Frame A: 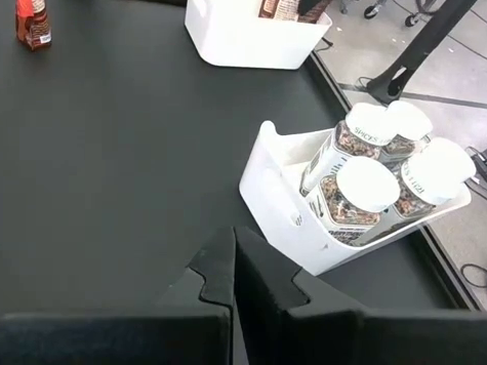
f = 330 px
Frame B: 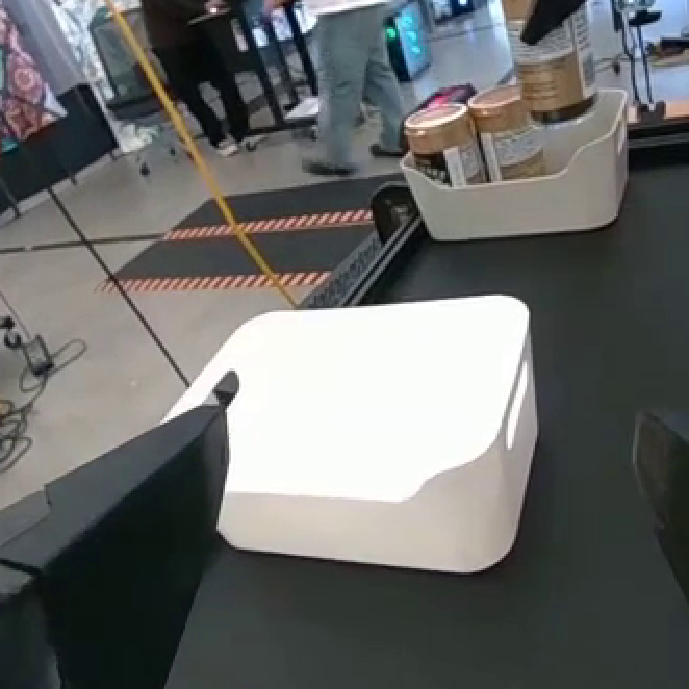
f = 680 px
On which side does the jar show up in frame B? right
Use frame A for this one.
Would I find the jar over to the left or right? right
